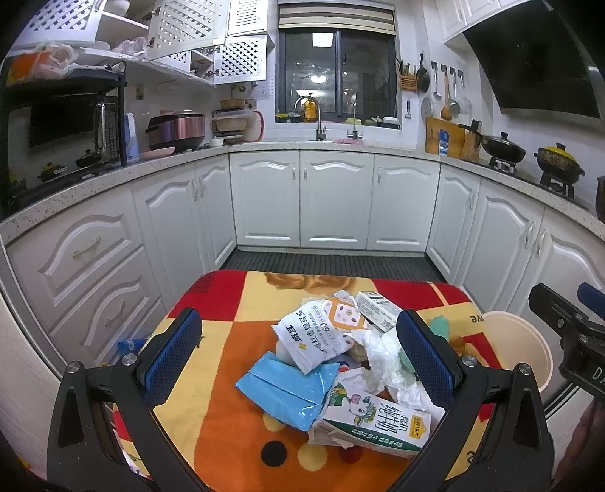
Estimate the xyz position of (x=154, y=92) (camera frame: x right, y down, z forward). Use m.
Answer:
(-0.901, -0.968, 1.003)

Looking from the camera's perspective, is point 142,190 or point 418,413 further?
point 142,190

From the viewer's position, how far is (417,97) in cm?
148.6

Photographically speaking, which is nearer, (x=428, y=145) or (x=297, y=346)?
(x=297, y=346)

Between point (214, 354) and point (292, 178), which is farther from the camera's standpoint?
point (292, 178)

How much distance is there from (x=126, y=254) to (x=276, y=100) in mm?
1692

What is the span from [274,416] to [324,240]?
141.0cm

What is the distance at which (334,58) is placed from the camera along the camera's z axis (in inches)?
61.06

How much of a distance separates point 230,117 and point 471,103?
192.3 centimetres

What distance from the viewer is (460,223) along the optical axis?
106.5cm

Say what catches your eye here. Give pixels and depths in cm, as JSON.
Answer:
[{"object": "milk carton", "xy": [373, 422], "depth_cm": 15.9}, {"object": "white snack bag", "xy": [316, 335], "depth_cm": 27.3}, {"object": "blue packet", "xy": [287, 386], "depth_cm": 22.1}]

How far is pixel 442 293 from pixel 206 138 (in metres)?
1.82

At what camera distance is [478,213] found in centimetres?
88.7

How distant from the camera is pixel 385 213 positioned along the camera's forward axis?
1446 mm

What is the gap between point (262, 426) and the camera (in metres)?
0.20

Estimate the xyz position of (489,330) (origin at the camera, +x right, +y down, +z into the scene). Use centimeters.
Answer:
(34.4, 15.0, 29.7)

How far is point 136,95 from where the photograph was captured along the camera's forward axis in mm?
869

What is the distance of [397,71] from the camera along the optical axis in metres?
1.41
